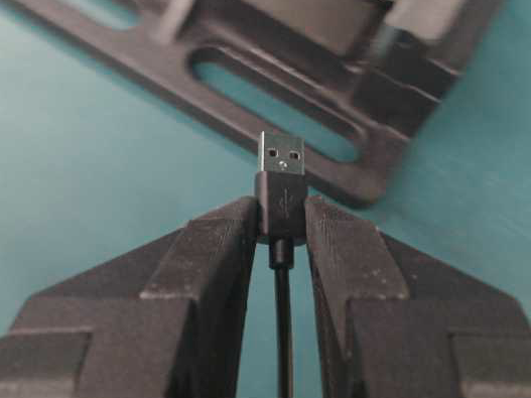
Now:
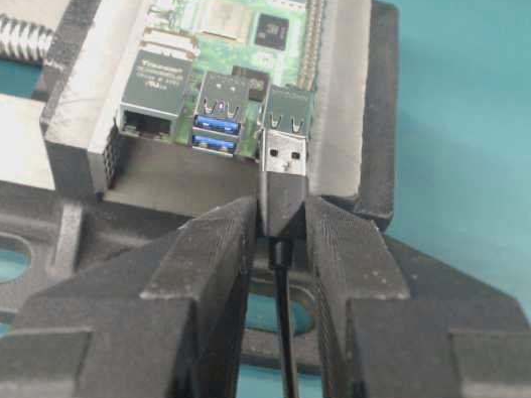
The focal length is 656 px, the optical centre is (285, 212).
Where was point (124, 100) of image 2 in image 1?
out of view
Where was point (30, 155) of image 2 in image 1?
out of view
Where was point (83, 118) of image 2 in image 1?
out of view
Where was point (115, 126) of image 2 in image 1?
out of view
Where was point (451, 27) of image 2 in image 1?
out of view
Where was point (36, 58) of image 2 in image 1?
out of view
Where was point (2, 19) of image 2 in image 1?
out of view
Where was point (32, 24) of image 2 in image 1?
out of view
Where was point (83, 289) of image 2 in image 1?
on the gripper
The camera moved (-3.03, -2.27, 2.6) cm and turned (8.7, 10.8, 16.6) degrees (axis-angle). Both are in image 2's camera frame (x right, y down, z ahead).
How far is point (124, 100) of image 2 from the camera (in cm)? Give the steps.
Match in image 1: out of view, so can't triangulate
Estimated depth ≈ 17.1 cm
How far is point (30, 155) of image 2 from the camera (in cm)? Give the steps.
Match in image 1: out of view, so can't triangulate
Estimated depth ≈ 19.8 cm
